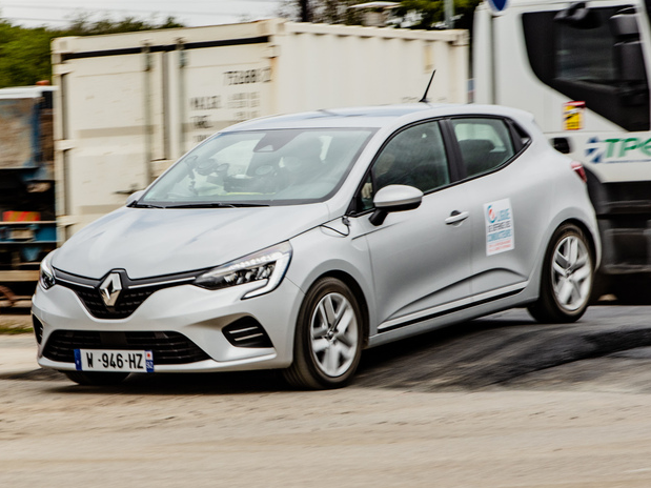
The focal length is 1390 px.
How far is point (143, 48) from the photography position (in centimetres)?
1336

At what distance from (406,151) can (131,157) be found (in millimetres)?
5177

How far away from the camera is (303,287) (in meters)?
7.78

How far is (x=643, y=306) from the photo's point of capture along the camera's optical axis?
12.9 meters

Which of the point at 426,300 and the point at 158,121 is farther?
the point at 158,121

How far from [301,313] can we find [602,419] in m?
1.84

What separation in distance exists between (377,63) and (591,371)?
20.9 feet

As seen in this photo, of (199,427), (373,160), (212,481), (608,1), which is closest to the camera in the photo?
(212,481)

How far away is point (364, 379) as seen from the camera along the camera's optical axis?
839cm

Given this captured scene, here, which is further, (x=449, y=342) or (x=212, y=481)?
(x=449, y=342)

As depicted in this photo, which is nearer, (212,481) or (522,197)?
(212,481)

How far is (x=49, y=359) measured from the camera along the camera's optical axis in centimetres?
821

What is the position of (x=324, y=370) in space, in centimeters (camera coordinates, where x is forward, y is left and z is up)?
(796, 1, -72)

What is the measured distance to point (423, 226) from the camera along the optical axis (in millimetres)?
8675

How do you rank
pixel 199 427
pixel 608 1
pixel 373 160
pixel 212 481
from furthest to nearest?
pixel 608 1
pixel 373 160
pixel 199 427
pixel 212 481

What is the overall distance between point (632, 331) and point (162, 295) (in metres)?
3.42

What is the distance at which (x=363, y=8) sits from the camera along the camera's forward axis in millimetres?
17859

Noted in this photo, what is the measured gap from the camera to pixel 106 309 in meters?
7.82

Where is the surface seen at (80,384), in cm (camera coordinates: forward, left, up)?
(860, 152, -87)

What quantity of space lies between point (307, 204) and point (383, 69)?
609 centimetres

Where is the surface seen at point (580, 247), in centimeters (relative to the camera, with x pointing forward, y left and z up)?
(1004, -183, -3)

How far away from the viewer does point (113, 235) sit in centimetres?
824

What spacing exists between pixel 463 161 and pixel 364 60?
15.5 ft
